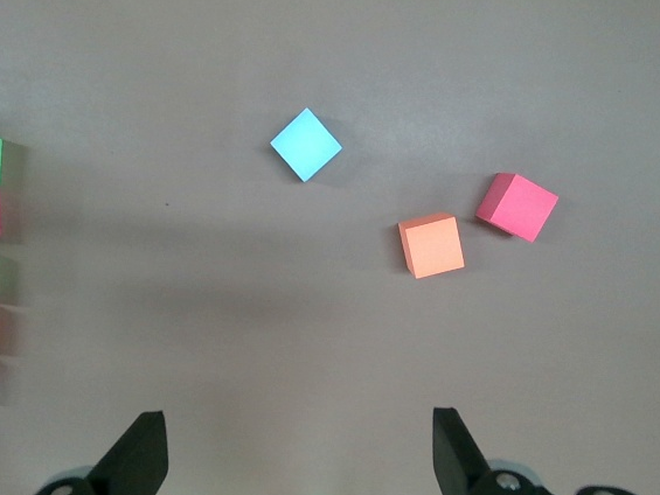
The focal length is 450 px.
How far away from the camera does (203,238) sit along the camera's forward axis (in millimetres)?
591

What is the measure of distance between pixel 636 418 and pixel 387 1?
665 mm

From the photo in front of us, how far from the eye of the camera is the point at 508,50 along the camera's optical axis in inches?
21.92

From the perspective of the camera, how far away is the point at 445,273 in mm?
603

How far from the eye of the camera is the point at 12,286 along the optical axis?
0.601 m

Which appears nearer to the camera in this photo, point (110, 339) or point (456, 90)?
point (456, 90)

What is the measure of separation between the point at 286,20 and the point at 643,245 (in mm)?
547

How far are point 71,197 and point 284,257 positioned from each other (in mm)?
285

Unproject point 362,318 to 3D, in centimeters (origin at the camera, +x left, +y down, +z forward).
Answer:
(-4.4, 9.6, 61.2)

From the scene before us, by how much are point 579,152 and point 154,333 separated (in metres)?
0.610

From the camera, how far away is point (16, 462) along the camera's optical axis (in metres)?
0.642

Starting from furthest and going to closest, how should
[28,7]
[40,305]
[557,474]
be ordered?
[557,474] → [40,305] → [28,7]

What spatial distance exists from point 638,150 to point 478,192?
0.212 m

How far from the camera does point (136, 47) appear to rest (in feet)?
1.810

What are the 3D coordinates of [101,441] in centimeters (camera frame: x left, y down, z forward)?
(32.8, 27.9, 63.8)

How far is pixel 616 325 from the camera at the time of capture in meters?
0.617

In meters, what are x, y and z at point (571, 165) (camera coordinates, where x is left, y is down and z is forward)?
(-0.312, -0.106, 0.581)

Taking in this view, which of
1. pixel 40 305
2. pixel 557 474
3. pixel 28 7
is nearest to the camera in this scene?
pixel 28 7

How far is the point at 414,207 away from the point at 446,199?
0.143 feet

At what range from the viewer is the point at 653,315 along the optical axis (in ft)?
2.019

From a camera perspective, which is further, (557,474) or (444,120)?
(557,474)

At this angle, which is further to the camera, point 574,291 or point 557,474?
point 557,474

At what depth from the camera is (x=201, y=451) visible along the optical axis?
643mm
